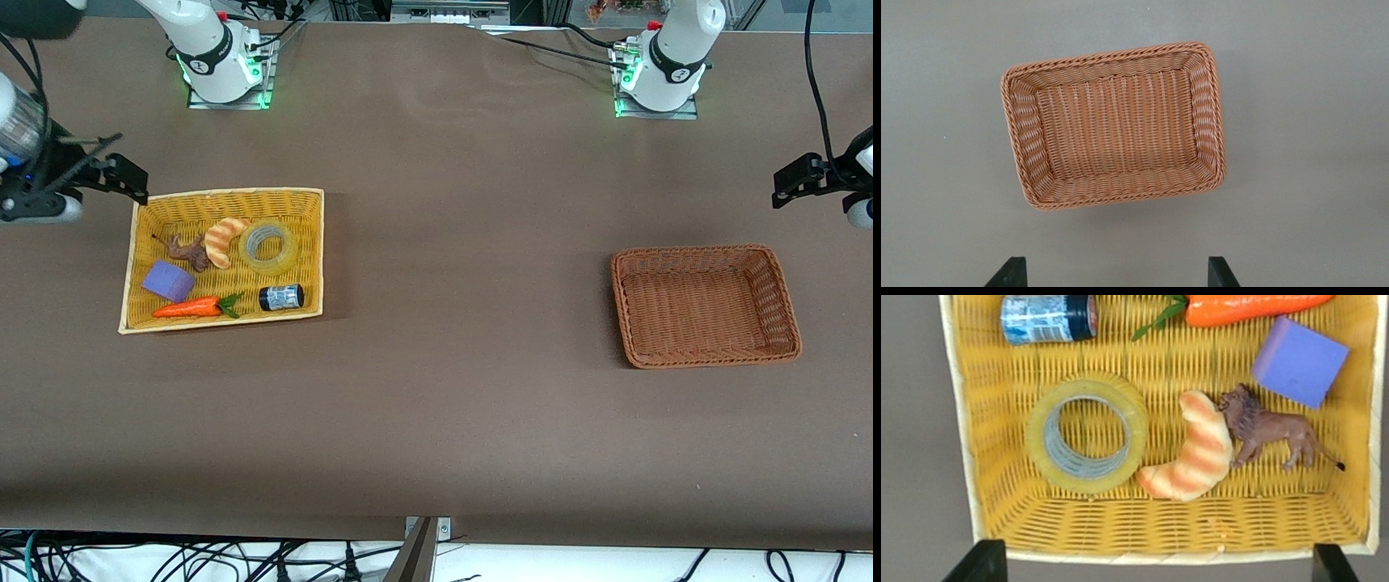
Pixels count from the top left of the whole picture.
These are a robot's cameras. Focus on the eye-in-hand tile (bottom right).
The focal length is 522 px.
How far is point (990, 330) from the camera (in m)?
0.497
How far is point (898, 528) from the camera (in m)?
0.564
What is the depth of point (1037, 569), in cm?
56.9
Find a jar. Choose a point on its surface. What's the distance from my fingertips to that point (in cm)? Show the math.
Where the fingertips would meet: pixel (1164, 555), depth ~ 16.4 cm
Jar: pixel (1046, 315), depth ~ 46.3 cm
Forward = object depth - fingertip depth = 46.3 - 16.4 = 29.9 cm
Right of the fingertips ~ -12.5 cm
Down from the fingertips ~ -10.4 cm
Total distance = sqrt(forward**2 + right**2 + down**2) = sqrt(29.9**2 + (-12.5)**2 + (-10.4)**2) = 34.0 cm
